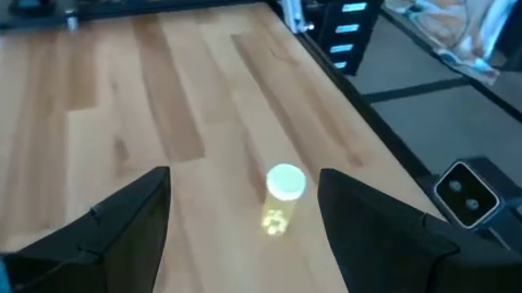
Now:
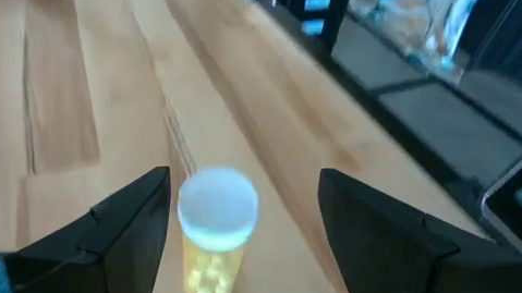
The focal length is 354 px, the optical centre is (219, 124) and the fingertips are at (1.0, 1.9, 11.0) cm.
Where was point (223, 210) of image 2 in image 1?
[289, 183]
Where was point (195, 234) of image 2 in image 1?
[277, 193]
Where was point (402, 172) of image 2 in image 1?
[392, 170]
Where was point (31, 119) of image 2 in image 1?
[160, 128]
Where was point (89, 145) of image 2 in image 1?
[198, 146]
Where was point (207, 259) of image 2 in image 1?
[274, 211]
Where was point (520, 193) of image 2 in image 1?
[452, 183]
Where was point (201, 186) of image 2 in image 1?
[279, 173]
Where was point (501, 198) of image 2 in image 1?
[443, 186]
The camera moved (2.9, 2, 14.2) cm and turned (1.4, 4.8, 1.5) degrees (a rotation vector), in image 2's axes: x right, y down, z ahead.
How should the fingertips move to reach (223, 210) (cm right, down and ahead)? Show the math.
In image 1: (289, 183)
Lens distortion: small, but the point shifts too little to triangulate reliably
Depth ~ 11.4 cm
Right of the camera = (x - centre x) * depth / focal length = (223 - 219) * 11.4 / 354 = 0.1 cm
Down from the camera = (y - centre y) * depth / focal length = (210 - 124) * 11.4 / 354 = 2.8 cm
From the fingertips = (right, down, depth) - fingertips = (0.1, 2.8, 11.4) - (1.0, 1.9, 11.0) = (-0.9, 0.9, 0.4) cm
Would the fingertips close on that exact spot? yes
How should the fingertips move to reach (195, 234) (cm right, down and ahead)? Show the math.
In image 1: (277, 193)
Lens distortion: small
With the camera's turn undone = (277, 193) rotated by (-1.4, -4.8, -1.5) degrees = (249, 200)
Disparity in x = 249 - 195 = 54 px
Pixels from centre = 249 - 219 = 30 px
Depth = (focal length * move right - pixels from centre * move ahead) / disparity = (354 * 2.9 - 30 * 14.2) / 54 = (1026.6 - 426) / 54 = 600.6 / 54 = 11.1 cm
Right of the camera = (x - centre x) * depth / focal length = (195 - 219) * 11.1 / 354 = -0.8 cm
Down from the camera = (y - centre y) * depth / focal length = (234 - 124) * 11.1 / 354 = 3.4 cm
From the fingertips = (right, down, depth) - fingertips = (-0.8, 3.4, 11.1) - (1.0, 1.9, 11.0) = (-1.8, 1.5, 0.1) cm
Would the fingertips close on that exact spot? maybe
